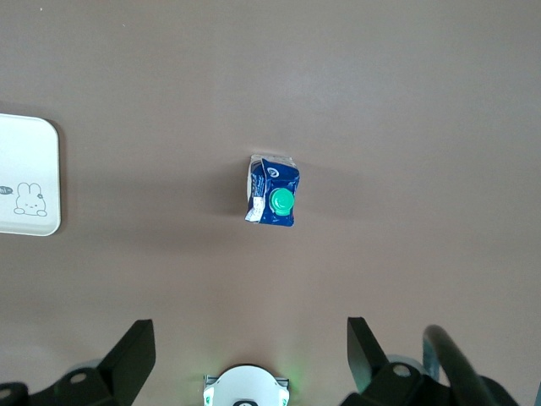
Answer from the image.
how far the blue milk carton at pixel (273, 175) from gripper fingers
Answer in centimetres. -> About 29cm.
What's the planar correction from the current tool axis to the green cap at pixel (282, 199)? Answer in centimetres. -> 3cm to the right, 4cm up.
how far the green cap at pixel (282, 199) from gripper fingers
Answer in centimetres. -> About 27cm.
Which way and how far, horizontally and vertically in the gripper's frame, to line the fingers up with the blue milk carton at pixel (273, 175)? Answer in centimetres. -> 1cm to the right, 7cm up.
